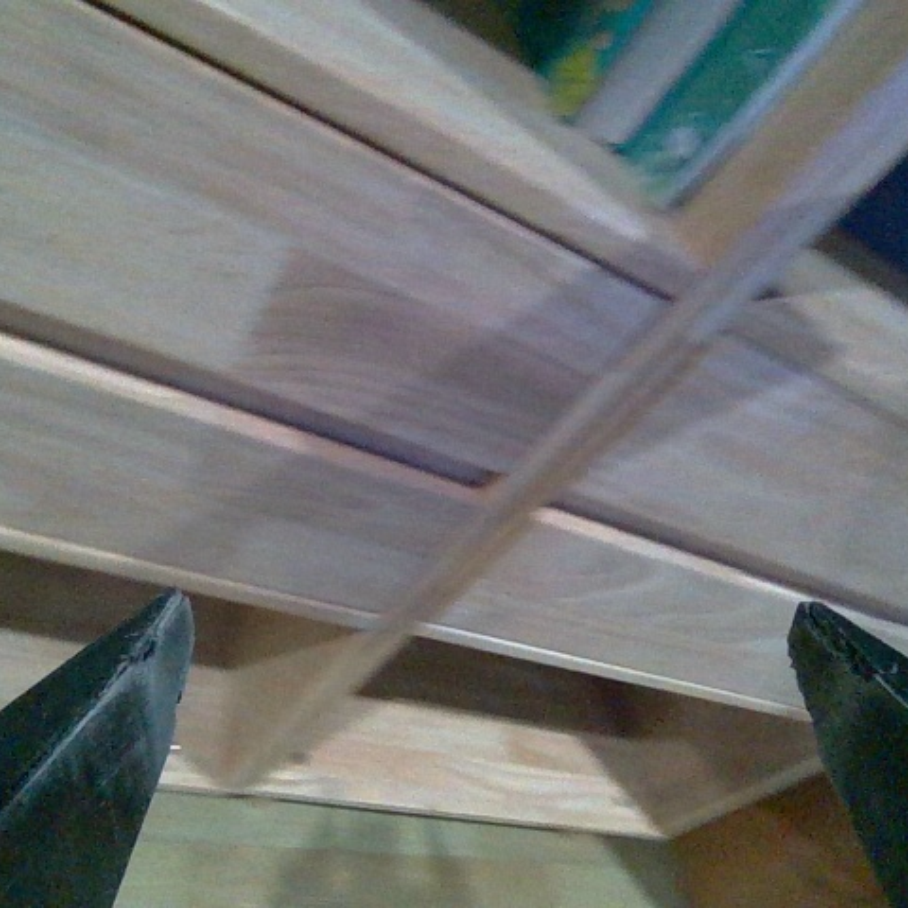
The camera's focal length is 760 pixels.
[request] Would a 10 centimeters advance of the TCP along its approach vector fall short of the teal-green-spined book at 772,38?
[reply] Yes
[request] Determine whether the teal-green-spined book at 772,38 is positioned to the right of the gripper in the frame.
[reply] Yes
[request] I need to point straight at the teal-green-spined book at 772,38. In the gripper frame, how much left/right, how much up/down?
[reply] 14.6 centimeters right, then 6.7 centimeters up
